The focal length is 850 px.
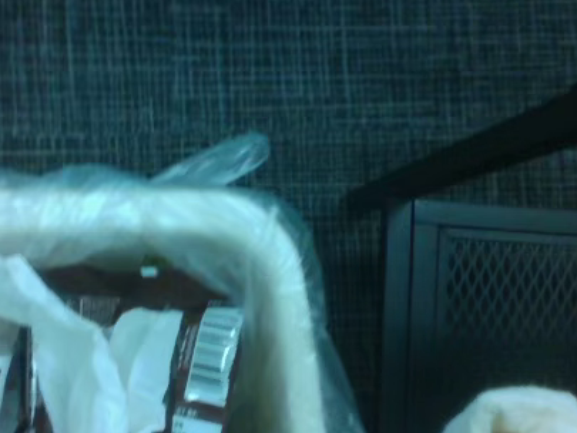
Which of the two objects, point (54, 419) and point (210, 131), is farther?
point (210, 131)

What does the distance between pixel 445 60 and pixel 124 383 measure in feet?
1.798

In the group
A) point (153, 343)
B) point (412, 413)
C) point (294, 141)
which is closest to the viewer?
point (153, 343)

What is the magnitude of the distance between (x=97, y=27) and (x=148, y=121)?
94 millimetres

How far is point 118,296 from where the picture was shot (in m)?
0.382

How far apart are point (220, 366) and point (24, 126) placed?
43.8 cm

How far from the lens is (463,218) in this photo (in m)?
0.658

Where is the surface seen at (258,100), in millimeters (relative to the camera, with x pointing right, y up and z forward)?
(-27, 104, 767)

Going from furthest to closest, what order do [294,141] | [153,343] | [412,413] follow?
[294,141], [412,413], [153,343]

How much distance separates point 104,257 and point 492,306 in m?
0.373

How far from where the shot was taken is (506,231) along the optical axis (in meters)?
0.663

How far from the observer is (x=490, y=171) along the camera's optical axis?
494mm

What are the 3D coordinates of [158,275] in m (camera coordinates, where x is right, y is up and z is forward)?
(-0.058, -0.026, 0.377)

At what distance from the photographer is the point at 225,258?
35.7 cm

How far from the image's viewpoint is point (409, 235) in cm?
64.9

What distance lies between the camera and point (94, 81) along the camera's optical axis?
74.6cm

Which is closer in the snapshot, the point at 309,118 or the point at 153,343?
the point at 153,343

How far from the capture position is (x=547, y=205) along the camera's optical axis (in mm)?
798

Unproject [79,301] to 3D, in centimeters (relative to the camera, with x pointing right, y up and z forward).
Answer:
(-9.4, -3.8, 38.0)

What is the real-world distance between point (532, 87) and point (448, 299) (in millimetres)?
263

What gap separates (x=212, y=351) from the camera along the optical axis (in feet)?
1.203

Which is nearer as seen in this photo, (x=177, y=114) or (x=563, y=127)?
(x=563, y=127)

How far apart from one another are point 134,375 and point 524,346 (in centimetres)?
40.0
